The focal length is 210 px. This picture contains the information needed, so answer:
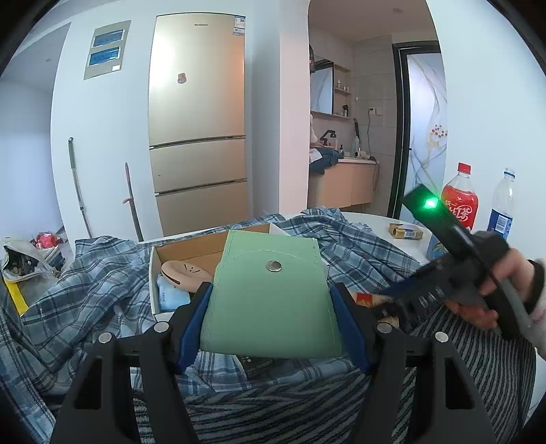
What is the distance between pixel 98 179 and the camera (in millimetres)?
1111

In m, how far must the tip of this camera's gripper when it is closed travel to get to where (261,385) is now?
0.11

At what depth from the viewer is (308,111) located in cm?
124.8

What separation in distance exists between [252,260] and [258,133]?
1.55 meters

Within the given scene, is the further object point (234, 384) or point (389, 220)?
point (389, 220)

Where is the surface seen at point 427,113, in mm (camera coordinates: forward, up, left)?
(1290, 1053, -1394)

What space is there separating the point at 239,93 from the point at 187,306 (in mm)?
1173

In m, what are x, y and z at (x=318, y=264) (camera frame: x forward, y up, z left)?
(0.133, -0.022, -0.029)

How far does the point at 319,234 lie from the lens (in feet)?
1.47

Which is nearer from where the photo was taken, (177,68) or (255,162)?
(177,68)

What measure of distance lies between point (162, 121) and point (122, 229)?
0.96 meters

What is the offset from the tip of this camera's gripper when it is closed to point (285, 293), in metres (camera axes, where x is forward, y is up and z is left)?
(-0.020, 0.000, -0.007)

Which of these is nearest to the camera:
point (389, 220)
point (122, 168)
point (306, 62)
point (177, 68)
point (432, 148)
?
point (389, 220)

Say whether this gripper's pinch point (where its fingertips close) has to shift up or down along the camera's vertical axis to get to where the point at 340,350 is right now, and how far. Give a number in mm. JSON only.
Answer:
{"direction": "down", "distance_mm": 22}

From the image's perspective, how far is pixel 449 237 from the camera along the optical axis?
0.13m

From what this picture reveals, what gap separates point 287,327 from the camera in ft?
0.31

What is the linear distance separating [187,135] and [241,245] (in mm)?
1008

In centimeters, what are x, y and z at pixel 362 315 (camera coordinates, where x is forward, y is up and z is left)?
(7.9, -3.7, -3.9)

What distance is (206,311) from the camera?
3.73 inches

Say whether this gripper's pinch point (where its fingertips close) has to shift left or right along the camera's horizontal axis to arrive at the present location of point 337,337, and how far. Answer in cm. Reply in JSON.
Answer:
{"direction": "right", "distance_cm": 3.2}

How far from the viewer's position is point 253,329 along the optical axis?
91 mm

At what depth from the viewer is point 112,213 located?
125.4 centimetres

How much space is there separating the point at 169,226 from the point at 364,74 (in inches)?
92.80

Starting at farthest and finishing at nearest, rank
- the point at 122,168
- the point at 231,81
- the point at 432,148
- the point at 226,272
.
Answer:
the point at 432,148
the point at 122,168
the point at 231,81
the point at 226,272

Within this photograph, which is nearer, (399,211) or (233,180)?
(233,180)

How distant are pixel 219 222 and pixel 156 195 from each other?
39.3 cm

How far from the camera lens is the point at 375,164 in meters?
1.71
